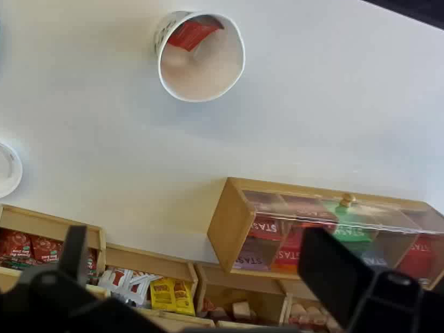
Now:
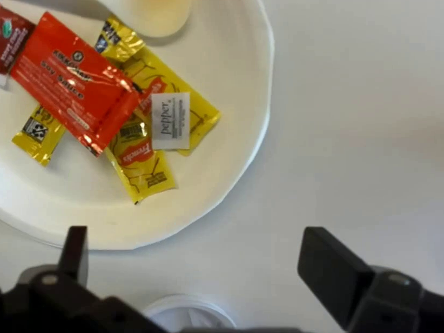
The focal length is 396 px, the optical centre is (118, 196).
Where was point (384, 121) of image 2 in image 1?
[74, 22]
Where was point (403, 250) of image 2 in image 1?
[107, 102]
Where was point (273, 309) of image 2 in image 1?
[42, 144]
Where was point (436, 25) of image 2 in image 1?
out of view
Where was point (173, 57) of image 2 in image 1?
out of view
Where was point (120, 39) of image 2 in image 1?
out of view
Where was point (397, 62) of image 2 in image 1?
out of view
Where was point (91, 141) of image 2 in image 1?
out of view
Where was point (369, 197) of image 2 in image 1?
[78, 69]
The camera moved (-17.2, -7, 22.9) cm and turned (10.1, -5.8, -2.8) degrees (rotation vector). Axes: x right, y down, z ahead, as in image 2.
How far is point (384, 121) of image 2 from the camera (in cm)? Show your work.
Same point in image 1: (74, 22)
Lens distortion: small
Corrected for the turn = (74, 22) rotated by (-10.1, 5.8, 2.8) degrees = (122, 100)
Parallax in x = 122 − 384 = -262 px
Pixels from centre = 122 − 118 = 4 px
Depth = (focal length × move right − pixels from centre × move ahead) ÷ parallax = (396 × (-17.2) − 4 × 22.9) ÷ (-262) = (-6811.2 − 91.6) ÷ (-262) = -6902.8 ÷ (-262) = 26.3 cm
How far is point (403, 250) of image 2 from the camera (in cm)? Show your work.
Same point in image 1: (107, 102)
Lens distortion: small
Corrected for the turn = (107, 102) rotated by (-10.1, 5.8, 2.8) degrees = (150, 174)
Parallax in x = 150 − 403 = -253 px
Pixels from centre = 150 − 118 = 32 px
Depth = (focal length × move right − pixels from centre × move ahead) ÷ parallax = (396 × (-17.2) − 32 × 22.9) ÷ (-253) = (-6811.2 − 732.8) ÷ (-253) = -7544 ÷ (-253) = 29.8 cm
